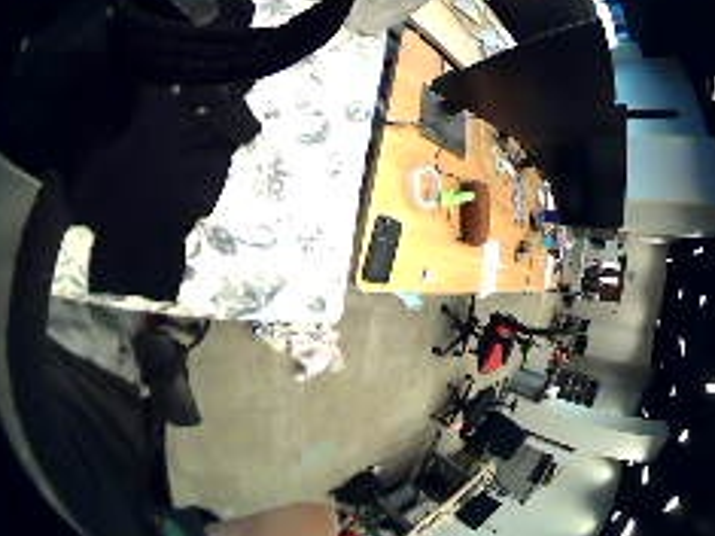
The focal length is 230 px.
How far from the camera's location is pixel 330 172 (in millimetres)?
392

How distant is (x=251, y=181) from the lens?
0.325 m

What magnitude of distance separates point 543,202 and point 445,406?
79.12 inches

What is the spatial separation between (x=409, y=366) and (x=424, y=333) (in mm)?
285

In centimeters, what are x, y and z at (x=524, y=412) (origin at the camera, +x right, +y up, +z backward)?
(264.1, -239.9, -294.1)

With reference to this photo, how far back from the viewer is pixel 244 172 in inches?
12.53

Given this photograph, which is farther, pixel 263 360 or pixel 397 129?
pixel 263 360

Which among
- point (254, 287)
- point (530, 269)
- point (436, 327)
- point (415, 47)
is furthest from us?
point (436, 327)

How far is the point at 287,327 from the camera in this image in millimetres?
1212

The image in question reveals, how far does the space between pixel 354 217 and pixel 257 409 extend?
1363 mm

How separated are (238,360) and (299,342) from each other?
0.350 m

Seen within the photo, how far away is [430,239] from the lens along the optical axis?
2.115ft

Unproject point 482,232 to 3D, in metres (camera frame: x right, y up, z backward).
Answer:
(0.391, 0.102, -0.678)

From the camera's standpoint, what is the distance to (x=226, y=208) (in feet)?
1.029

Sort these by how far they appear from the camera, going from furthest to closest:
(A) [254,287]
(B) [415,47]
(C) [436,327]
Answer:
(C) [436,327] → (B) [415,47] → (A) [254,287]

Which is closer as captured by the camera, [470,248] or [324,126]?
[324,126]

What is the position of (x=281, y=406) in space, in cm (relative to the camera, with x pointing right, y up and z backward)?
(-45.4, -85.5, -129.6)

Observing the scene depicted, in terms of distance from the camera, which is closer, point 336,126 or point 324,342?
point 336,126

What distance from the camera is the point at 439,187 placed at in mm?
591

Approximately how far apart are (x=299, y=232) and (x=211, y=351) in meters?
1.091

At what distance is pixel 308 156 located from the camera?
367 millimetres

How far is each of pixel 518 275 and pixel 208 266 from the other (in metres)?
1.258

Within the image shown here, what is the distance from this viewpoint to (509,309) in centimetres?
249.7
